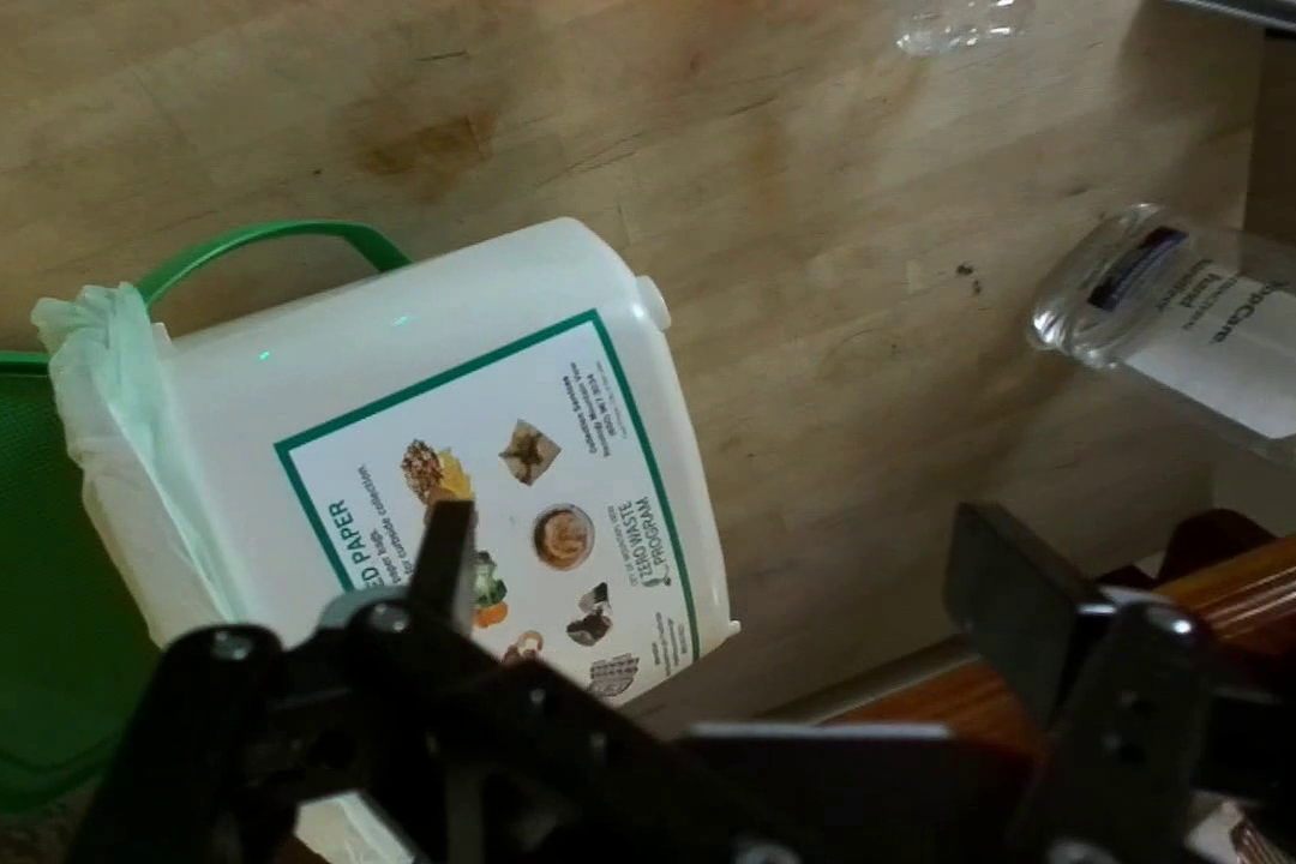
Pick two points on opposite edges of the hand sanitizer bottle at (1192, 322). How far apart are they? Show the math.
Actual span ≈ 8.5 cm
Edge pixels: (1165, 386), (1231, 232)
Apparent span = √((1231 - 1165)² + (386 - 232)²) = 168 px
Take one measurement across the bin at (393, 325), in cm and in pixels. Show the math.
Actual span ≈ 21.0 cm
Edge pixels: (98, 533), (697, 446)
Apparent span = √((697 - 98)² + (533 - 446)²) = 605 px
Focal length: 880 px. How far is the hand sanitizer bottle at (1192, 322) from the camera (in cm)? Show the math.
Depth = focal length × actual span / apparent span = 880 × 8.5 / 168 = 44.5 cm
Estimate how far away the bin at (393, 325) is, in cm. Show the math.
Depth = focal length × actual span / apparent span = 880 × 21.0 / 605 = 30.5 cm
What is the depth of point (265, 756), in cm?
10.5
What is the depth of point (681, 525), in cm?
34.5
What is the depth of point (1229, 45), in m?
0.489
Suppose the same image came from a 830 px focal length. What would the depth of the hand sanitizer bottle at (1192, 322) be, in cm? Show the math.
Depth = focal length × actual span / apparent span = 830 × 8.5 / 168 = 42.0 cm
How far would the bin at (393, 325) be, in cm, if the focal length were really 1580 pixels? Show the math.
Depth = focal length × actual span / apparent span = 1580 × 21.0 / 605 = 54.8 cm
